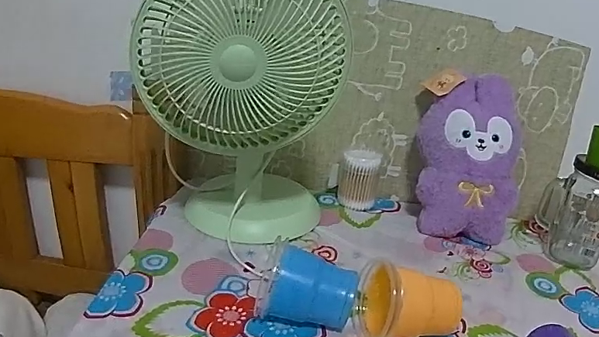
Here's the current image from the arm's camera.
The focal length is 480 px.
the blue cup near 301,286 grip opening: 8 cm
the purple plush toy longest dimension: 21 cm
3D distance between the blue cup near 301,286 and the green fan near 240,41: 23 cm
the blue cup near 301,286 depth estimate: 40 cm
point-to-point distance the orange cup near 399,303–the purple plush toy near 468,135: 29 cm
